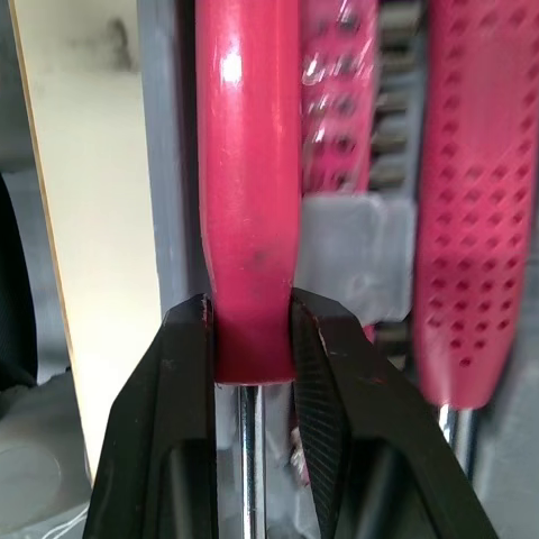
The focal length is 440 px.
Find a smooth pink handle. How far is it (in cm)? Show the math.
Pixel: (247, 170)
Opposite edges: (200, 192), (300, 192)
Size in the image = 300 - 200 = 100 px
Physical size ≈ 1.9 cm
Distance = focal length × physical size / size in the image = 440 × 1.9 / 100 = 8.4 cm
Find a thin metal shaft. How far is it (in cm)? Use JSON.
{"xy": [249, 449], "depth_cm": 10.5}
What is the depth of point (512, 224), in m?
0.09
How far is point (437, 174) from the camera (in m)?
0.09
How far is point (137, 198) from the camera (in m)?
0.13
